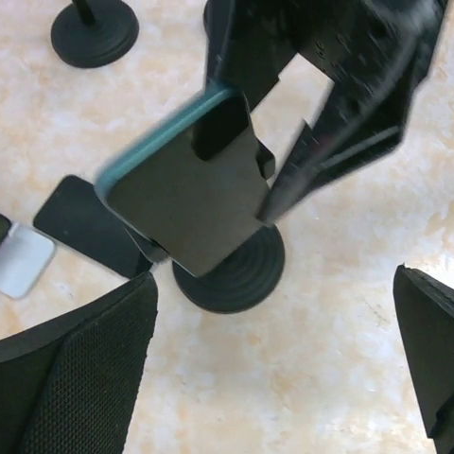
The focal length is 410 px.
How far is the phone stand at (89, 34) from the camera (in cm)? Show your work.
Actual span ≈ 11.2 cm
Endpoints: (51, 34), (137, 34)
Span in pixels = 137 - 51 = 86 px
Distance from the camera = focal length · actual span / span in pixels = 410 · 11.2 / 86 = 53.4 cm
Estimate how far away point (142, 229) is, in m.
0.187
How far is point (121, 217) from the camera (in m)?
0.171
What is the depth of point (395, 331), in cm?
38.1
